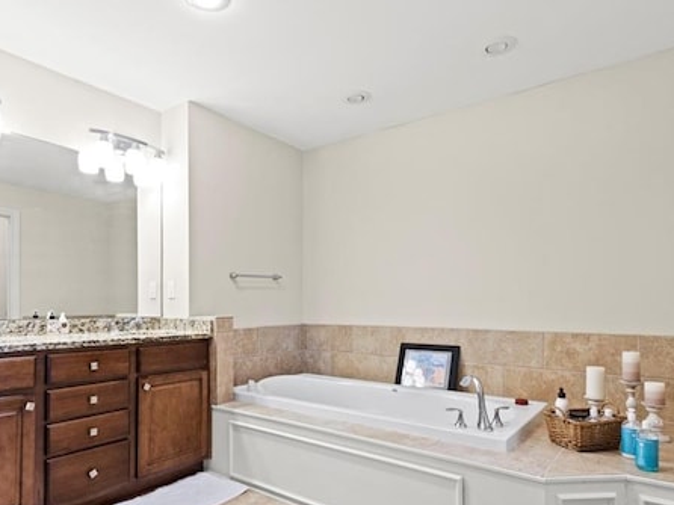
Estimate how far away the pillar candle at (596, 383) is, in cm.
215.8
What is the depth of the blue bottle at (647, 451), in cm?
172.6
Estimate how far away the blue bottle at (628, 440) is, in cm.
191.9
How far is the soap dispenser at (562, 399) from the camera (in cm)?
218.2
